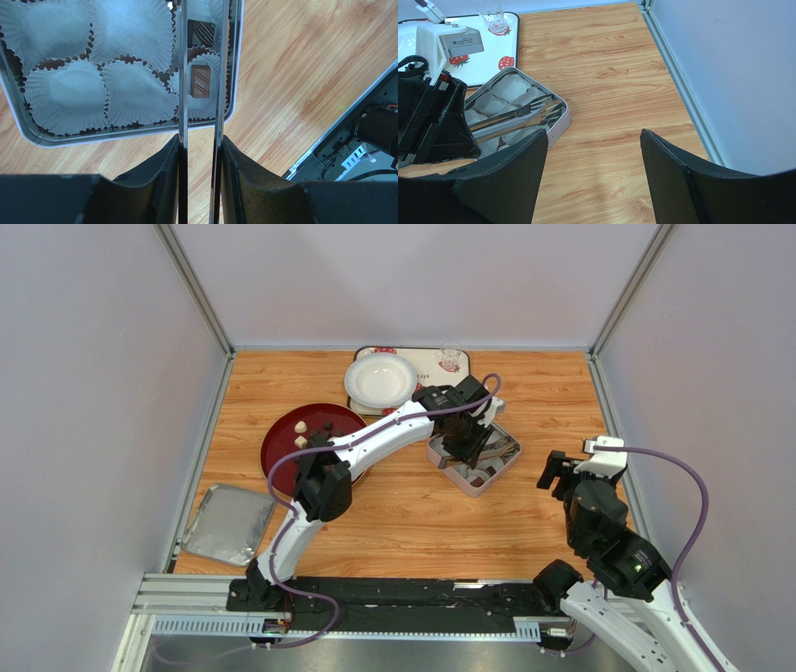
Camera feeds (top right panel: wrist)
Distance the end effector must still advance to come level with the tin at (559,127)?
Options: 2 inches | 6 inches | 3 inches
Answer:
6 inches
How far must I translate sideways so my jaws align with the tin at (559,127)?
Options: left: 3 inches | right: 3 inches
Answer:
left: 3 inches
